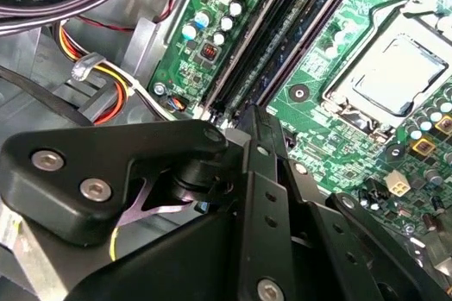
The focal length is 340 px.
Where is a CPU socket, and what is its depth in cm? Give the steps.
Position in the image: (404, 59)
Endpoints: (359, 40), (424, 102)
Size in pixels = √((424 − 359)² + (102 − 40)²) = 90 px
True size ≈ 5.1 cm
Depth = focal length × true size ÷ size in pixels = 340 × 5.1 ÷ 90 = 19.3 cm
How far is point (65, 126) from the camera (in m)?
0.15
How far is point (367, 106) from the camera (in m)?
0.20
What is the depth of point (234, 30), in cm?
18.1
